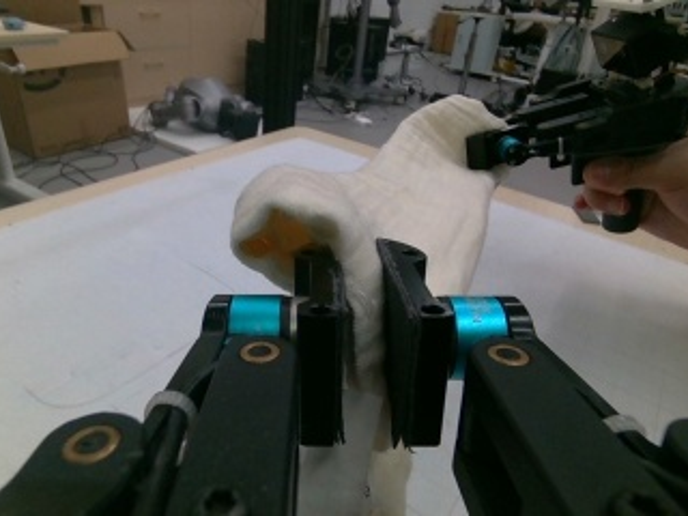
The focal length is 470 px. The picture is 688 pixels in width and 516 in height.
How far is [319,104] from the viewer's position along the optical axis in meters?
3.464

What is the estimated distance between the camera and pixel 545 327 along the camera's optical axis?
0.352 m

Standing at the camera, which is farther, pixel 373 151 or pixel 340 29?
pixel 340 29

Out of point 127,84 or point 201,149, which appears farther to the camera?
point 127,84

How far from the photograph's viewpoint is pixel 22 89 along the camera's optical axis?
190.4cm

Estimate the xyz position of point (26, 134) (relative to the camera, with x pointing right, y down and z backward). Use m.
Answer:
(-1.460, -0.570, -2.020)

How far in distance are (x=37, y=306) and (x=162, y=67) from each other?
292.3 centimetres

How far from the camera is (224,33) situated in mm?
3112

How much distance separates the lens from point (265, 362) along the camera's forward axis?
67 millimetres

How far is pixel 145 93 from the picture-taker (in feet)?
9.055

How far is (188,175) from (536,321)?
38.0 centimetres

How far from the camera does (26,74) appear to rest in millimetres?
1897

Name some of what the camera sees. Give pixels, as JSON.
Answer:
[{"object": "cloth", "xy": [392, 216]}]

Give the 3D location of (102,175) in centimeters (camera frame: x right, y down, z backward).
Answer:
(-109.2, -37.4, -201.4)

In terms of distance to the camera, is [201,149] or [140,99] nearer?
[201,149]

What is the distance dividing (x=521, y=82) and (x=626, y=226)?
3755 millimetres

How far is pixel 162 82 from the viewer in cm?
283.7

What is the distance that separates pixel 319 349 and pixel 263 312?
0.043 ft
